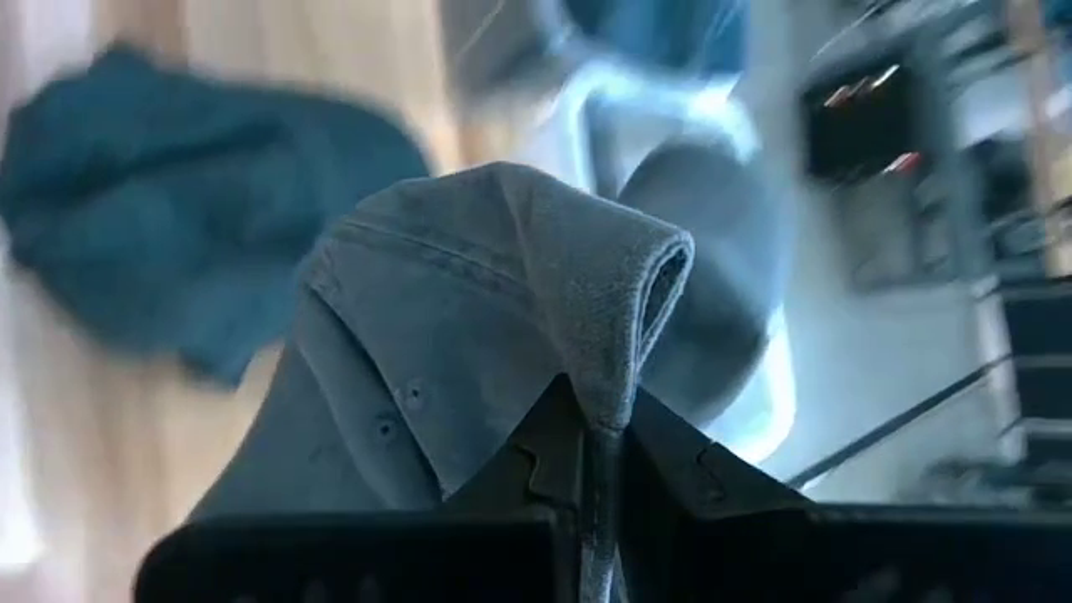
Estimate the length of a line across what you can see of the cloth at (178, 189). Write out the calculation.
Physical span ~ 14.6 cm
Opposite edges: (70, 311), (269, 89)
Span in pixels = sqrt((269 - 70)**2 + (311 - 89)**2) = 298 px
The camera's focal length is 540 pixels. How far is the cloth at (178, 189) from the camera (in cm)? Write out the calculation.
Depth = focal length * physical span / span in pixels = 540 * 14.6 / 298 = 26.5 cm
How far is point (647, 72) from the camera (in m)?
0.335
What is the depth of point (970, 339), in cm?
387.9
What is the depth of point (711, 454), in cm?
7.1
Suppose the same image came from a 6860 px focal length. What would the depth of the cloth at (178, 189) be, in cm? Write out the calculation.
Depth = focal length * physical span / span in pixels = 6860 * 14.6 / 298 = 336.1 cm
